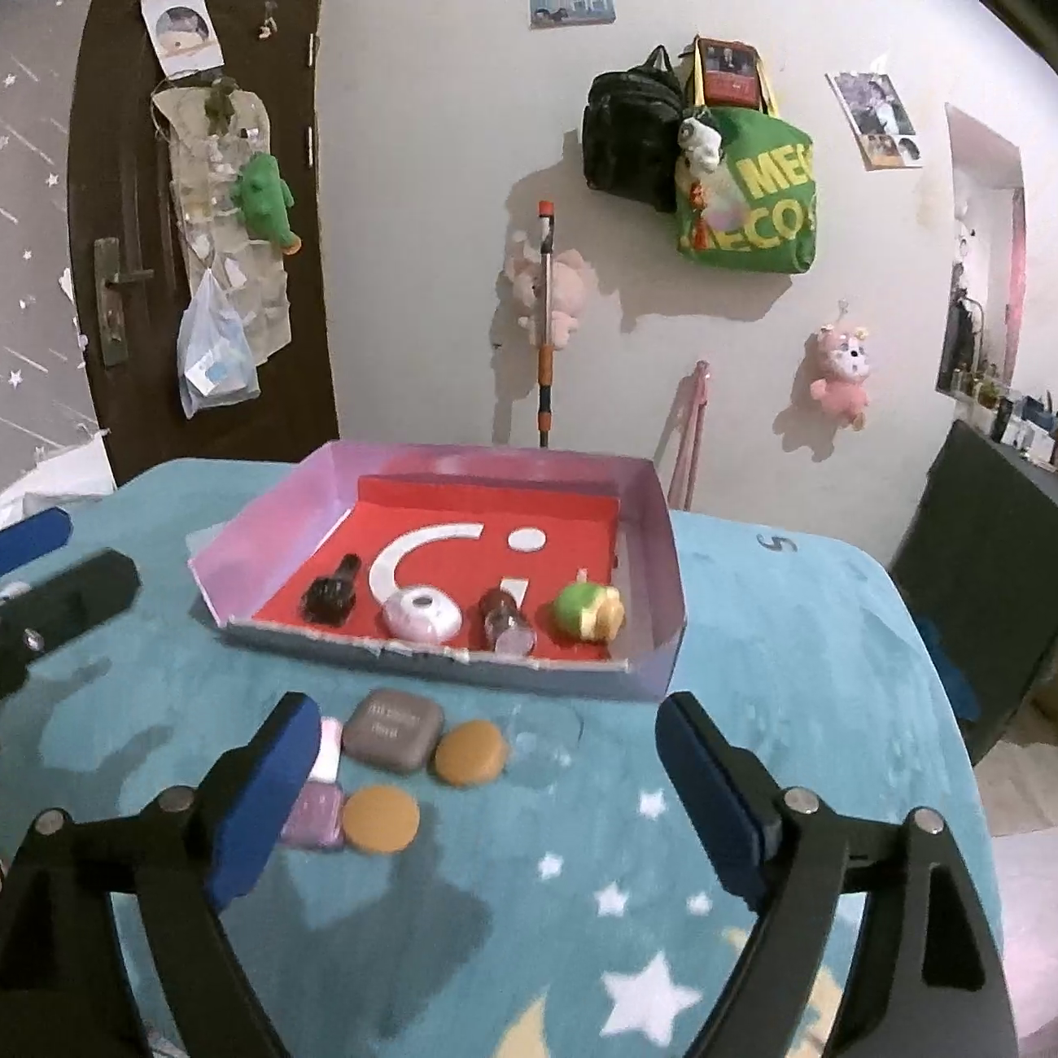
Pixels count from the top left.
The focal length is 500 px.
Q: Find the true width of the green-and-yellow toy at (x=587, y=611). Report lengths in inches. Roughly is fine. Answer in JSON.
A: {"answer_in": 2}
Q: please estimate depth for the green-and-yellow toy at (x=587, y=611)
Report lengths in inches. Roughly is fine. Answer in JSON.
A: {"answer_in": 12}
